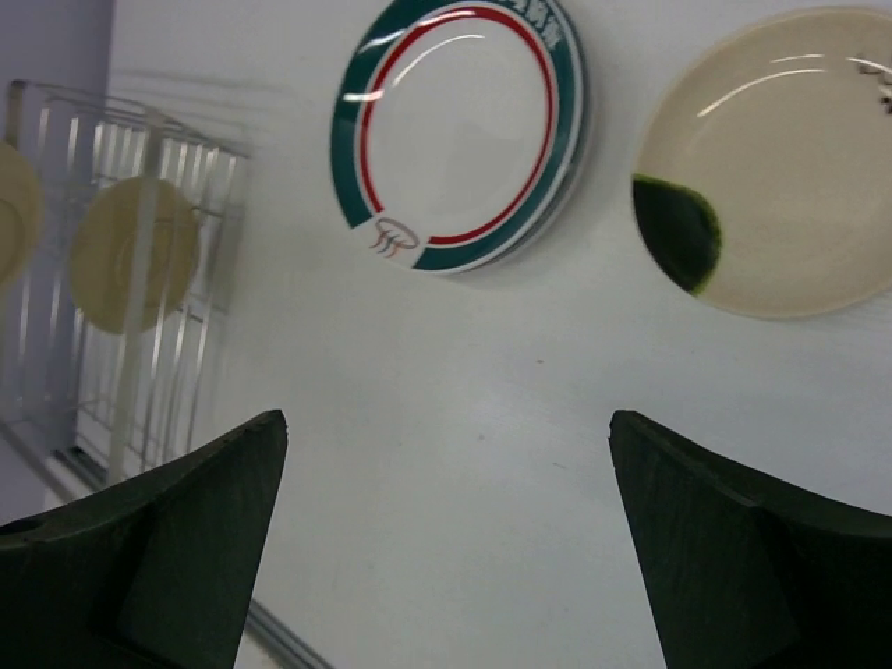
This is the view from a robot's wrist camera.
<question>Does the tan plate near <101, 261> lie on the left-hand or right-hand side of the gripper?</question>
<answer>left</answer>
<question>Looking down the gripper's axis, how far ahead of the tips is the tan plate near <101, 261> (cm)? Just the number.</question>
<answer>26</answer>
